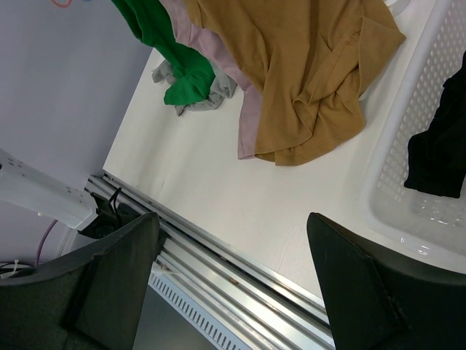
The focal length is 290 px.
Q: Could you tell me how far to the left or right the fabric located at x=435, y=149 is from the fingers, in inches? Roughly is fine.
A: right 9 inches
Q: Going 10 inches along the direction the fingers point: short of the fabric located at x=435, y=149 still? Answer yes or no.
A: no
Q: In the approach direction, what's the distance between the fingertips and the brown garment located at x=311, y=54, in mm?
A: 388 millimetres
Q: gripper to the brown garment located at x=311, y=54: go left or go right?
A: right
